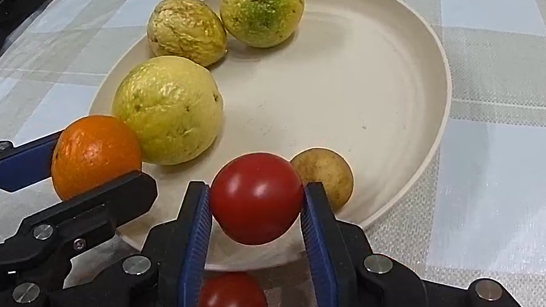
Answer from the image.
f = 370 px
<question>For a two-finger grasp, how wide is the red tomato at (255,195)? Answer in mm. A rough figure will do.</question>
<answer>around 29 millimetres</answer>
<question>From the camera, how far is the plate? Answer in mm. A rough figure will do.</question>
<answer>around 197 millimetres</answer>
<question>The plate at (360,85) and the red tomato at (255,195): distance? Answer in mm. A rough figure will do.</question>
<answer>around 110 millimetres</answer>
